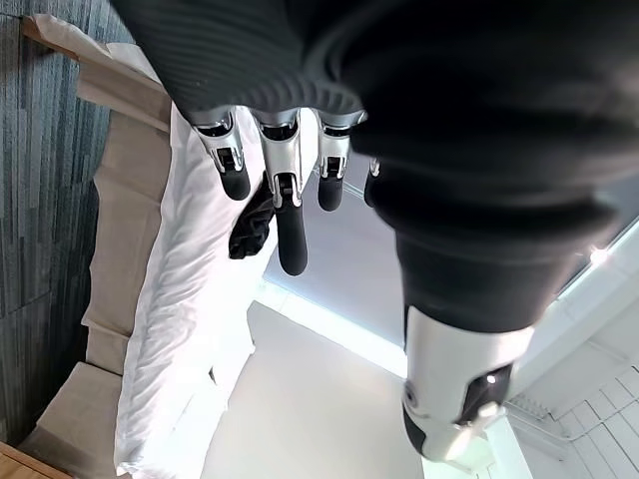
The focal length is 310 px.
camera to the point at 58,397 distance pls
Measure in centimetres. 118.4 centimetres from the camera.
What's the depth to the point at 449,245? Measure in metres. It's 0.072 metres away.
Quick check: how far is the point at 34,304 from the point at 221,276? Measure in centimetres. Roughly 77.4 centimetres.
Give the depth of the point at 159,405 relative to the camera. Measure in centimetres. Roughly 113.3 centimetres.
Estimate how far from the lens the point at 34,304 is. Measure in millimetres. The depth is 1113 millimetres.
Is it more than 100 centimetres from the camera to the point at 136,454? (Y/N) Y.
